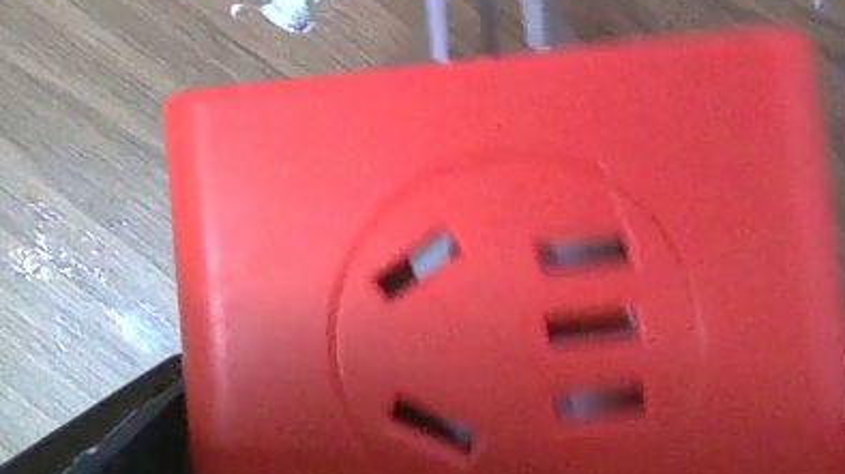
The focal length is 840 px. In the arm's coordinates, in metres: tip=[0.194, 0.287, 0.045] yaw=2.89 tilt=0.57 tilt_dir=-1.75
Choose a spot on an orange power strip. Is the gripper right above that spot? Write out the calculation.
Orange power strip: pixel (517, 335)
Going straight down, the gripper lands at: (522, 401)
Gap right in the image ~ 0.001 m
Gap up in the image ~ 0.012 m
Image right, in the arm's axes = (cos(yaw), sin(yaw)) = (cos(2.89), sin(2.89)) = (-0.969, 0.249)
Image up, in the arm's axes = (-sin(yaw), cos(yaw)) = (-0.249, -0.969)
Move = gap right * image right + gap up * image up = 0.001 * (-0.969, 0.249) + 0.012 * (-0.249, -0.969) = (-0.004, -0.011) m
Target = tip + move = (0.194, 0.287) + (-0.004, -0.011) = (0.190, 0.276) m
Length of the move = sqrt((-0.004)**2 + (-0.011)**2) = 0.012 m
Lined up (within 0.02 m)? 0.012 < 0.02, so yes
